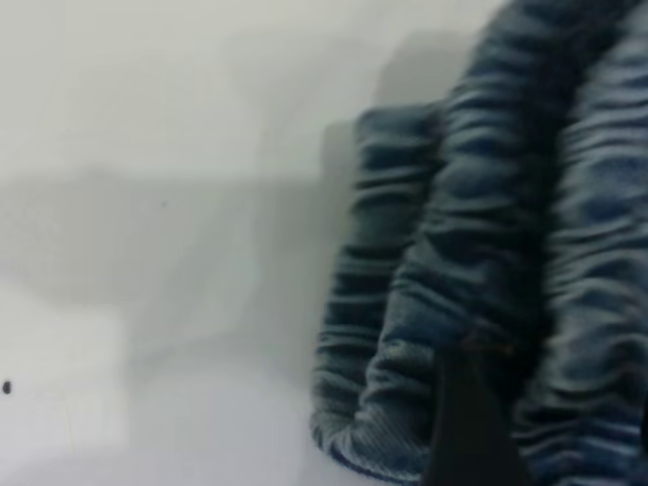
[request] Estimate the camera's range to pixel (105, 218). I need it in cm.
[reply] Around 13.6 centimetres.
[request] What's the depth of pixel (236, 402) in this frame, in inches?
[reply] Around 5.3 inches.
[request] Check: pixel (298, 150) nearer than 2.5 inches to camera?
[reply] Nope.
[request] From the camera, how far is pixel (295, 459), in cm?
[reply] Around 13.4 centimetres.
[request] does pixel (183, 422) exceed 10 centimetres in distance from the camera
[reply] Yep.
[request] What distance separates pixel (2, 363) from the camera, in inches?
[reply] Around 4.9 inches.
